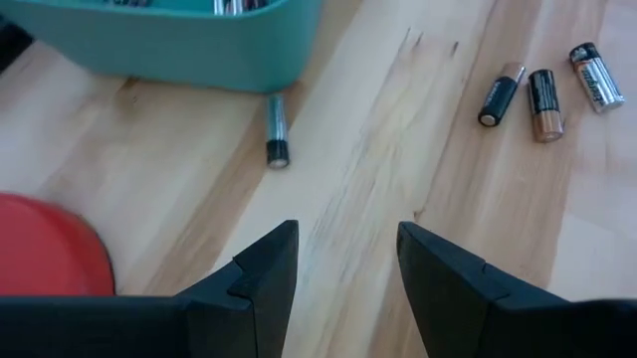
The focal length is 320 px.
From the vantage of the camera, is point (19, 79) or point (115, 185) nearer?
point (115, 185)

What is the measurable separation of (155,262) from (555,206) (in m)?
0.24

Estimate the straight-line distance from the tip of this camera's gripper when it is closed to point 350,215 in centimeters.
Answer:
8.4

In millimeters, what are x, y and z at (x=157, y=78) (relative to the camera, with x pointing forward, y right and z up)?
(225, -115, 73)

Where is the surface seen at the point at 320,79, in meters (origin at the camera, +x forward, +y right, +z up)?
(0.231, 0.000, 0.074)

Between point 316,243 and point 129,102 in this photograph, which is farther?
point 129,102

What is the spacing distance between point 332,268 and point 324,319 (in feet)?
0.09

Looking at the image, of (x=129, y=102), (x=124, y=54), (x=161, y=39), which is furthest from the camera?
(x=129, y=102)

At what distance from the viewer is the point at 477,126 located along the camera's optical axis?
8.32 inches

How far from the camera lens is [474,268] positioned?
0.07 metres

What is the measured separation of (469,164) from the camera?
20.2 centimetres

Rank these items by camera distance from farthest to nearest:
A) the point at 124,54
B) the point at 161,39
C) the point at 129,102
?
the point at 129,102
the point at 124,54
the point at 161,39

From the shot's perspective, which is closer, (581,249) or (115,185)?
(581,249)

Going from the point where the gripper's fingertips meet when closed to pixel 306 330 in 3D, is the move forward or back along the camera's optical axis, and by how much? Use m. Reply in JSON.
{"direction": "forward", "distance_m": 0.062}

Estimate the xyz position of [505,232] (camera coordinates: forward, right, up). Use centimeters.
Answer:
(18.5, 10.6, -2.9)

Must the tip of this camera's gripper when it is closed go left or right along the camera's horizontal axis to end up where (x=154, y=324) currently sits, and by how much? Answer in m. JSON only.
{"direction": "left", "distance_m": 0.029}

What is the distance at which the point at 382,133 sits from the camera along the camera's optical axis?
213 millimetres

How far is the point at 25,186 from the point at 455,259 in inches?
10.46

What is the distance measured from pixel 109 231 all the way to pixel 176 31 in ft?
0.41

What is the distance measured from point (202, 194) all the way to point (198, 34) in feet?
0.31

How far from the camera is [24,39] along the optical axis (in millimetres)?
253

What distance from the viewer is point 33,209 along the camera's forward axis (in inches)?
7.06

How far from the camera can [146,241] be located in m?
0.19

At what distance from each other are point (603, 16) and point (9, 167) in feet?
1.44

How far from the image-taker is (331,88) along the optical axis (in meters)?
0.23

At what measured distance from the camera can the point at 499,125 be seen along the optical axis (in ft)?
0.69

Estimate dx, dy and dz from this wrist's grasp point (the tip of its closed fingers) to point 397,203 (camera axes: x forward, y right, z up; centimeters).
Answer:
(8.5, 3.6, 0.6)
